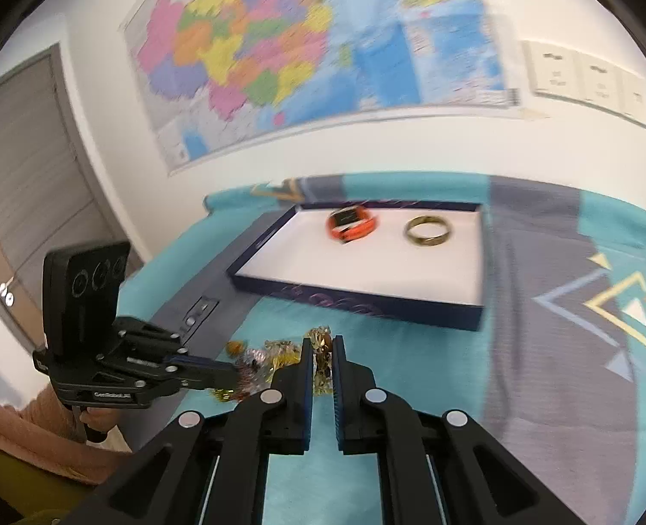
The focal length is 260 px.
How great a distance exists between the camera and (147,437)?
0.575 feet

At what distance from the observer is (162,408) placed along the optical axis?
204 mm

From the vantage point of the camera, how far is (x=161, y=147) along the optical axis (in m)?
0.684

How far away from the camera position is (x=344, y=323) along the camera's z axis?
246 millimetres

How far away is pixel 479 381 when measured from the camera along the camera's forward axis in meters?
0.157

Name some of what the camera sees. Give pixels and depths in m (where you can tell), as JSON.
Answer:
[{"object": "amber beads", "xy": [322, 354]}, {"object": "map", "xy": [276, 71], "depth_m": 0.393}, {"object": "tray", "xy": [362, 305], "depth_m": 0.238}]

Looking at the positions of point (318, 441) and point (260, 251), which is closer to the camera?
point (318, 441)

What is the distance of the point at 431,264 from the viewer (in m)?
0.277

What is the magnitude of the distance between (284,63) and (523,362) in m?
0.544

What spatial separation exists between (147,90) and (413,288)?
898 millimetres

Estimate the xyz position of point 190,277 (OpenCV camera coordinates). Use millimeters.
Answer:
(-222, 23, 402)

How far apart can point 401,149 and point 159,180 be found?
847 mm

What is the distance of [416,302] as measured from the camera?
0.670 feet

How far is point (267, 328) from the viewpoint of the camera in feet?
0.876

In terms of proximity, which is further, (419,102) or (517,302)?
(419,102)

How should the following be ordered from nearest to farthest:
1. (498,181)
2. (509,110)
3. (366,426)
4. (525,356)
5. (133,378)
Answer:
(366,426), (133,378), (525,356), (509,110), (498,181)

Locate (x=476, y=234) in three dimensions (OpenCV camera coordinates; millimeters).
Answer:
(195, -38, 294)

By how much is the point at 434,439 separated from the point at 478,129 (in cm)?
41.0
